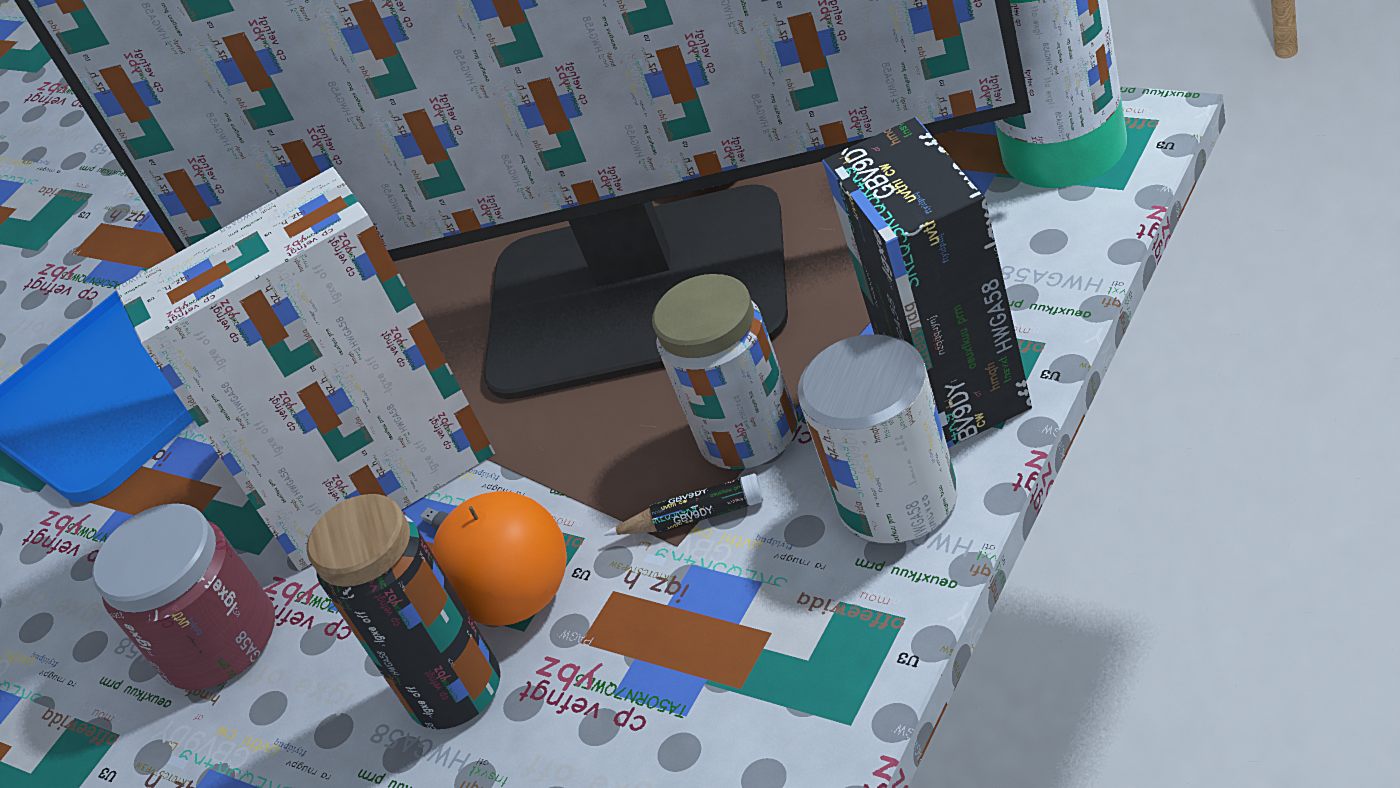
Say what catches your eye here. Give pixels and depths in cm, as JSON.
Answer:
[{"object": "box", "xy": [306, 361], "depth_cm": 111.1}, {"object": "marker", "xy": [694, 507], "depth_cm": 111.5}]

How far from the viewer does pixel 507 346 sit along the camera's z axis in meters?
1.28

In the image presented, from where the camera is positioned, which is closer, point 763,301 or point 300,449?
point 300,449

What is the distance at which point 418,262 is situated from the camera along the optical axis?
4.594 ft

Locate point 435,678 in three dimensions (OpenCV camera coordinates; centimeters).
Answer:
(-15.1, 16.3, 103.0)

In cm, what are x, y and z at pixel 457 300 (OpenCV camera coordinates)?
(-18.2, -7.0, 135.3)

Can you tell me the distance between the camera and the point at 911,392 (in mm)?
1001

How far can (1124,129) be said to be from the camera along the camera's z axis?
125.4 centimetres

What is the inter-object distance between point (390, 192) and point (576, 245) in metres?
0.17

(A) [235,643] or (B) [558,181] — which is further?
(B) [558,181]

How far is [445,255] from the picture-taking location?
1397 millimetres

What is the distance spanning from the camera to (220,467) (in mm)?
1297

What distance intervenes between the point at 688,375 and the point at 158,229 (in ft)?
2.15

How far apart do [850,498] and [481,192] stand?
0.36 meters

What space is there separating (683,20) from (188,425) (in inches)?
19.58

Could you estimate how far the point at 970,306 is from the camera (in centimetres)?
104.5

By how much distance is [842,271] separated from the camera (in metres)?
1.25

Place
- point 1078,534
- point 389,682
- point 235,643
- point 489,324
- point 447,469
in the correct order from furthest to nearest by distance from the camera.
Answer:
point 1078,534
point 489,324
point 447,469
point 235,643
point 389,682
